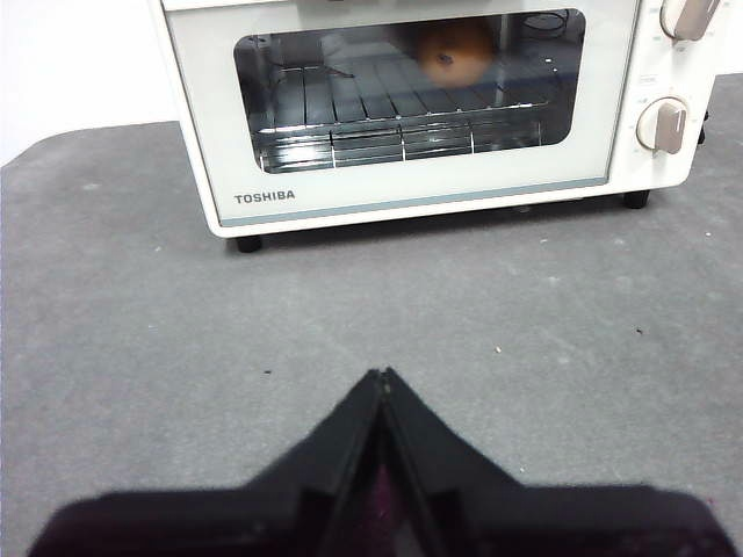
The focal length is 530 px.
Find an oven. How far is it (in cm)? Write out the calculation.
Pixel: (418, 192)
Opposite edges: (180, 126), (704, 126)
Span in pixels = 704 - 180 = 524 px
Physical span ≈ 36.4 cm
Depth = focal length × physical span / span in pixels = 530 × 36.4 / 524 = 36.8 cm
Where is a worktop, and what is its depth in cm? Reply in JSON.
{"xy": [175, 349], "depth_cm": 32.7}
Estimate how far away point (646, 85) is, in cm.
36.1
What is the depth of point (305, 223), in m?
0.388
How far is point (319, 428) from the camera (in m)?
0.098
